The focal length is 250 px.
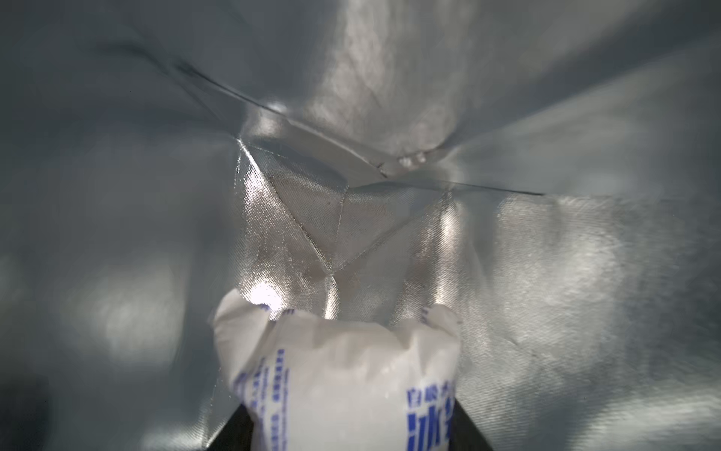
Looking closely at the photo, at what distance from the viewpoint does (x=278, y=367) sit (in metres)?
0.07

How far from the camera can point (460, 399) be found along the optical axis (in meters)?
0.18

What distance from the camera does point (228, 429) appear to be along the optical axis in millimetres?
68

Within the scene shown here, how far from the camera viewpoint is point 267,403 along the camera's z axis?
0.200ft

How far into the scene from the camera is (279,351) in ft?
0.22

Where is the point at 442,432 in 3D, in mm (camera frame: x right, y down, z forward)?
(23, 48, 68)

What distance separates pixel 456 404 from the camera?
0.261 feet

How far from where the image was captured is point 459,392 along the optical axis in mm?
182

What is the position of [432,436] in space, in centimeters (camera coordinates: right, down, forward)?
(2.0, 4.7, 6.6)

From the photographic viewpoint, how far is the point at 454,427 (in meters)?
0.07

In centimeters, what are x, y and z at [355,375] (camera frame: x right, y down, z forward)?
(0.0, 3.2, 6.5)

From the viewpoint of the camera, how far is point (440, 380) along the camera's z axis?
0.07m
